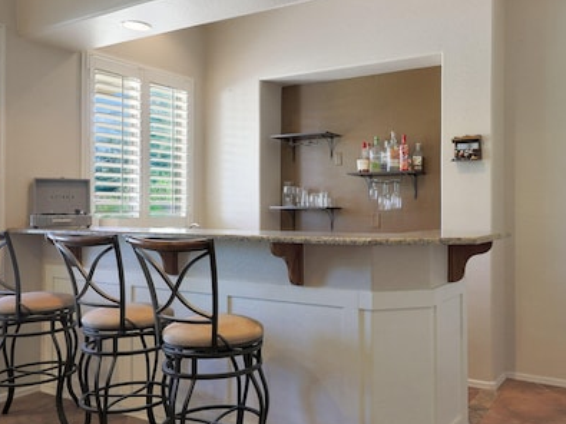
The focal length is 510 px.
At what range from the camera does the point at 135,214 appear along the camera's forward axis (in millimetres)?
4430

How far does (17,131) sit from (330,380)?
2.70 metres

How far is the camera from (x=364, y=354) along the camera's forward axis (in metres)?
2.34

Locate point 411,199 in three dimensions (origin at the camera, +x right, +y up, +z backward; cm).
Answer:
(106, 10, -413)

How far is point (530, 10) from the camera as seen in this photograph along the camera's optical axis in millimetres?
3546

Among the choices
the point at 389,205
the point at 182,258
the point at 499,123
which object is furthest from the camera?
the point at 389,205

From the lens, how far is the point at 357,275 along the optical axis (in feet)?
7.74

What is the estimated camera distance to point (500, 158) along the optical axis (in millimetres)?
3540

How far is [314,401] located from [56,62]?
9.91 ft

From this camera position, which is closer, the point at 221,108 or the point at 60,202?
the point at 60,202

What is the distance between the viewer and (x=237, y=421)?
2.59m

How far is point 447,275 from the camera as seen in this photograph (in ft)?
8.12

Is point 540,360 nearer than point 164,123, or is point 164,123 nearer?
point 540,360

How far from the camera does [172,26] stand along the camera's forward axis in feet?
11.2

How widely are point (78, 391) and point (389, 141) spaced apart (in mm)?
2886

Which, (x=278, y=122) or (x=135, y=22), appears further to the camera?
(x=278, y=122)

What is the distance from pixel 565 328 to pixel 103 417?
2.98 metres

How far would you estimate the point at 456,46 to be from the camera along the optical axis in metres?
3.55

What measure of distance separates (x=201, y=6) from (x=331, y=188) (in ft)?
6.73

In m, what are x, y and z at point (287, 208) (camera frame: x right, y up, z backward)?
(0.05, 0.03, -4.63)

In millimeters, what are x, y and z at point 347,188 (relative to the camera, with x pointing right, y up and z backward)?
(576, 209, -4493)

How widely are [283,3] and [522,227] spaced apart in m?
2.30

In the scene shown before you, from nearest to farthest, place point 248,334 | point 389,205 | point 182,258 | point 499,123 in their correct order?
1. point 248,334
2. point 182,258
3. point 499,123
4. point 389,205
